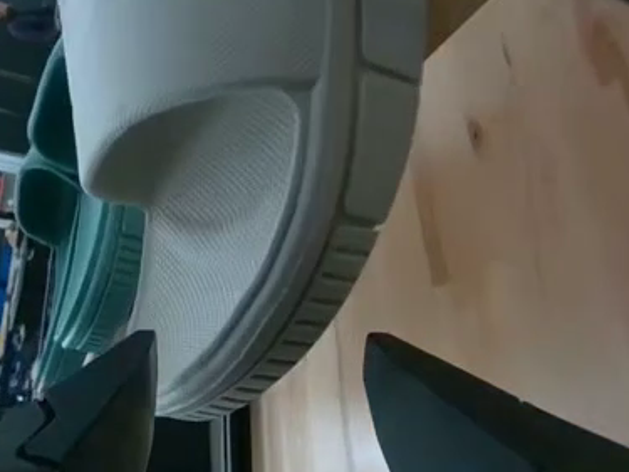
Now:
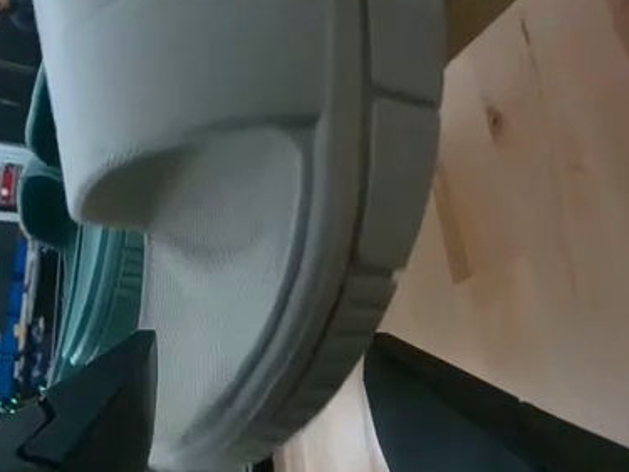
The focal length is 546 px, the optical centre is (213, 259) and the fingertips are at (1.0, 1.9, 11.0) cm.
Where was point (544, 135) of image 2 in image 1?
[520, 148]
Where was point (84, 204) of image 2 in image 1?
[98, 167]
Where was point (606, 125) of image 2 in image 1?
[576, 140]
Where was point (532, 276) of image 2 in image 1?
[505, 279]
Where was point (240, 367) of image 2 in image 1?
[233, 315]
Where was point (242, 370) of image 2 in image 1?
[230, 321]
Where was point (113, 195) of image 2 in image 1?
[125, 161]
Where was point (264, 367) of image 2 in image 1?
[250, 316]
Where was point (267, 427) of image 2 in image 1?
[241, 380]
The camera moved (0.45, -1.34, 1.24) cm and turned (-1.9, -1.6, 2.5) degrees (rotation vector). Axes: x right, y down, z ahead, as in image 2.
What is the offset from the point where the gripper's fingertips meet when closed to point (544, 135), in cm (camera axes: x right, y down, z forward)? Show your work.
In image 1: (520, 148)
Lens distortion: small
With the camera's turn undone = (520, 148) rotated by (1.9, 1.6, -2.5) degrees = (537, 113)
Disparity in y = 113 − 135 = -22 px
Pixels from centre = 113 − 259 = -146 px
Depth = (focal length × move down − pixels from centre × move ahead) / disparity = (546 × (-1.34) − (-146) × 1.24) / (-22) = (-731.64 − (-181.04)) / (-22) = -550.6 / (-22) = 25.0 cm
Right of the camera = (x − centre x) × depth / focal length = (544 − 213) × 25.0 / 546 = 15.2 cm
Down from the camera = (y − centre y) × depth / focal length = (135 − 259) × 25.0 / 546 = -5.7 cm
Offset = (right, down, depth) − fingertips = (15.2, -5.7, 25.0) − (1.0, 1.9, 11.0) = (14.2, -7.6, 14.0) cm
Would closing now pinch that exact spot? no
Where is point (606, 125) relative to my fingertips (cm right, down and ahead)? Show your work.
In image 1: (576, 140)
Lens distortion: small
With the camera's turn undone = (576, 140) rotated by (1.9, 1.6, -2.5) degrees = (595, 102)
Disparity in y = 102 − 125 = -23 px
Pixels from centre = 102 − 259 = -157 px
Depth = (focal length × move down − pixels from centre × move ahead) / disparity = (546 × (-1.34) − (-157) × 1.24) / (-23) = (-731.64 − (-194.68)) / (-23) = -536.96 / (-23) = 23.3 cm
Right of the camera ≈ 17.0 cm
Down from the camera ≈ -5.8 cm
Offset = (right, down, depth) − fingertips = (17.0, -5.8, 23.3) − (1.0, 1.9, 11.0) = (16.0, -7.7, 12.3) cm
Would closing now pinch that exact spot? no
